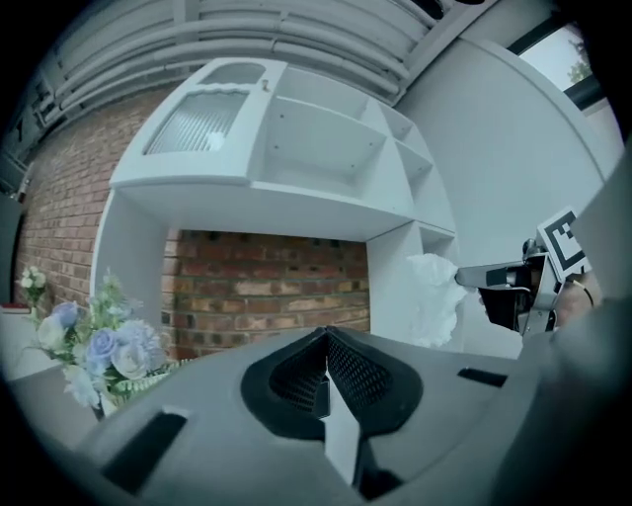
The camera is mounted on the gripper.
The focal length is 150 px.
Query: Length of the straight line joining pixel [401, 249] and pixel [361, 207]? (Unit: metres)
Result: Looks like 0.198m.
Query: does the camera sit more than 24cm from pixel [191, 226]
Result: yes
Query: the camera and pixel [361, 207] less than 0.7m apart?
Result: yes
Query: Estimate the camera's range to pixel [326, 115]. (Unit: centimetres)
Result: Its depth is about 34.7cm.
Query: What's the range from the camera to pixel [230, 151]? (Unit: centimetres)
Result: Depth: 20.0cm.
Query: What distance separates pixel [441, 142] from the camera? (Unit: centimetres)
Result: 70.9cm or so.
